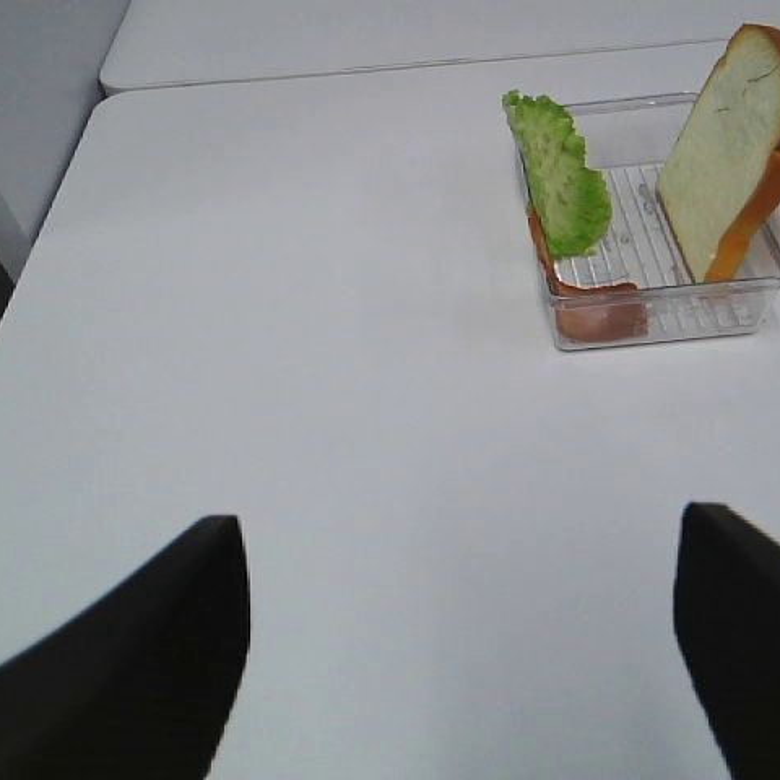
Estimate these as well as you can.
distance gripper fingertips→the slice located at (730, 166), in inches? 15.9 in
